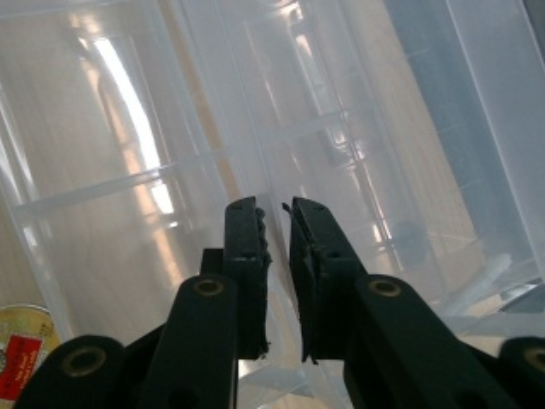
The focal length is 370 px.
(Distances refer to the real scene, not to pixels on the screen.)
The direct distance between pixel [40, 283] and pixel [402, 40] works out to 15.3 inches.
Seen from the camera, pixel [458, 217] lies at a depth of 14.9 inches.
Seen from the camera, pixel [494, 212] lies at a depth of 15.4 inches.
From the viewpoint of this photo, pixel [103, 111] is 10.9 inches away.
